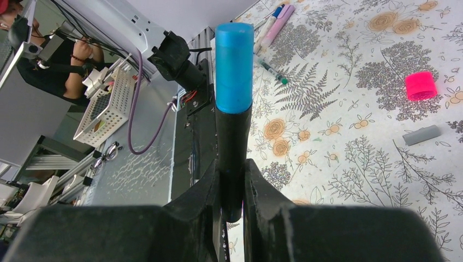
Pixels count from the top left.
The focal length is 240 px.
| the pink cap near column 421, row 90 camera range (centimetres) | 26.4 |
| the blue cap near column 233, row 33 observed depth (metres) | 0.083 |
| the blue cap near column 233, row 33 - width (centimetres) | 1.4 |
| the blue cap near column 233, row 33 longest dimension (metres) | 0.035 |
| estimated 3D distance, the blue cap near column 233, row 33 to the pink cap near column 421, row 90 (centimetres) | 27.9 |
